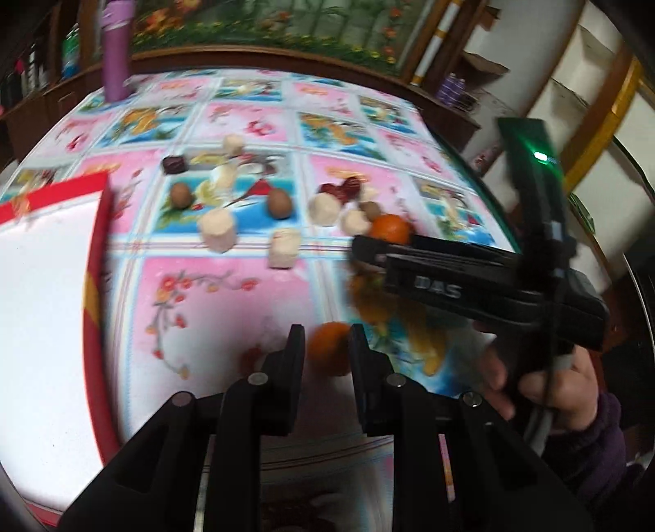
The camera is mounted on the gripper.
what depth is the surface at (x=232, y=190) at 20.9 cm
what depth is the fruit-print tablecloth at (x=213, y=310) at 14.6 cm
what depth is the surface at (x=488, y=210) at 36.3 cm
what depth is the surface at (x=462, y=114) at 117.8 cm
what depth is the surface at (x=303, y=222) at 21.1 cm
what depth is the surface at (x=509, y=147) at 8.1 cm
